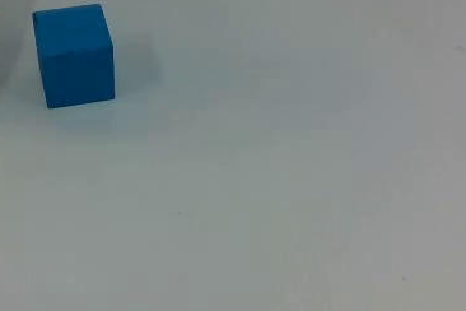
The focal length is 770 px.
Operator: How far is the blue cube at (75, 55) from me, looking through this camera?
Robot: Roughly 514 mm from the viewpoint.
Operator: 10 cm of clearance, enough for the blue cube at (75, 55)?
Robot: yes
